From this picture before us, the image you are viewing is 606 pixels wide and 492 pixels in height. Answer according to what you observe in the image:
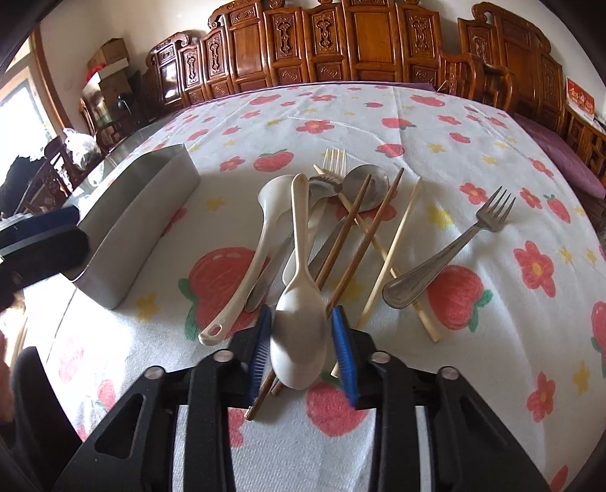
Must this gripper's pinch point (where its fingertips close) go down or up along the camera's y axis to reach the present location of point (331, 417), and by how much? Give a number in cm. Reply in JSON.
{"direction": "down", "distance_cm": 5.1}

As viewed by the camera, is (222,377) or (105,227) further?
(105,227)

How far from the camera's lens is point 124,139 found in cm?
115.8

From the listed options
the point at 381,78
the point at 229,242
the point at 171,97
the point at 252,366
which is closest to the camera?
the point at 252,366

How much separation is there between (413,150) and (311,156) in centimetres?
12.5

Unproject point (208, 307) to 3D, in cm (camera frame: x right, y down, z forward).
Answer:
(-6.9, 3.8, 15.9)

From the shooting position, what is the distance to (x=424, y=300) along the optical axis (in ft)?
0.441

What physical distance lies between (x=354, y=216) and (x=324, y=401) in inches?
5.13

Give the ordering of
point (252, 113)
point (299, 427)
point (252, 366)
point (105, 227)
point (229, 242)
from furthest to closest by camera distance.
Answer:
point (252, 113) > point (105, 227) > point (229, 242) > point (299, 427) > point (252, 366)

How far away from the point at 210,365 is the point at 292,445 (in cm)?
7.5

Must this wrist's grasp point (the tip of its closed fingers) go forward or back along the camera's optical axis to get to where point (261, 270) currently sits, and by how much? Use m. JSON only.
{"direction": "forward", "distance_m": 0.041}

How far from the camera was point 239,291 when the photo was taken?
6.25 inches

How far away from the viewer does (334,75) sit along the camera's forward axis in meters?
0.929

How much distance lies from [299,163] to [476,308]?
0.226 m

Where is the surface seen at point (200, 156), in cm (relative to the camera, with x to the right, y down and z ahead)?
(-16.1, -15.7, 32.4)

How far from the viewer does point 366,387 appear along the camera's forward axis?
0.067 metres

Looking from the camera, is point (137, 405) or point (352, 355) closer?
point (137, 405)

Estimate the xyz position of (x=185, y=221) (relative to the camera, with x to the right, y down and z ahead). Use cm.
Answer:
(-12.5, -3.7, 22.7)

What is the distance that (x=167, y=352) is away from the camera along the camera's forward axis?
140mm

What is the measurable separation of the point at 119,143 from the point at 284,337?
1857 millimetres

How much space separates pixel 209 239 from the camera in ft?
0.662

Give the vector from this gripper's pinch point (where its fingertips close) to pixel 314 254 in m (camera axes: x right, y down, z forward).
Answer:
(0.008, -0.037, 0.041)

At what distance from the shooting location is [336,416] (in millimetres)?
104

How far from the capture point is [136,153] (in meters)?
0.478

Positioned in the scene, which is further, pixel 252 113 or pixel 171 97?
pixel 171 97

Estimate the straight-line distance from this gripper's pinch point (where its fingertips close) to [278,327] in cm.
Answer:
1.8
